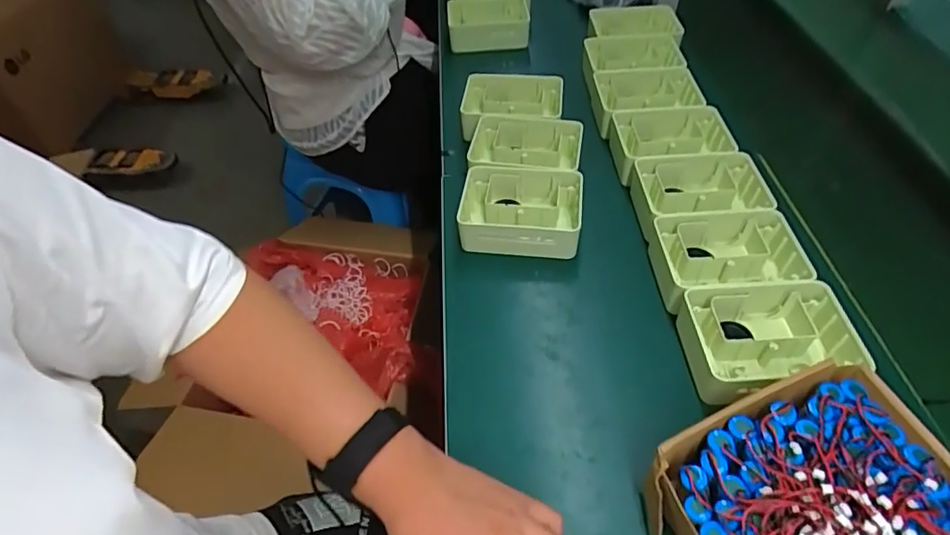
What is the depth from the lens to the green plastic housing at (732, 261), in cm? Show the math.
Edge pixels: (653, 272), (795, 236)
Real span across the line of sight ≈ 16.2 cm
Span in pixels = √((795 − 653)² + (272 − 236)²) = 146 px
Focal length ≈ 540 px
Depth = focal length × real span / span in pixels = 540 × 16.2 / 146 = 59.9 cm
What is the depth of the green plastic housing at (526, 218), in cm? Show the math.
Edge pixels: (456, 214), (581, 214)
Real span across the line of sight ≈ 15.3 cm
Span in pixels = 581 − 456 = 125 px
Depth = focal length × real span / span in pixels = 540 × 15.3 / 125 = 66.1 cm
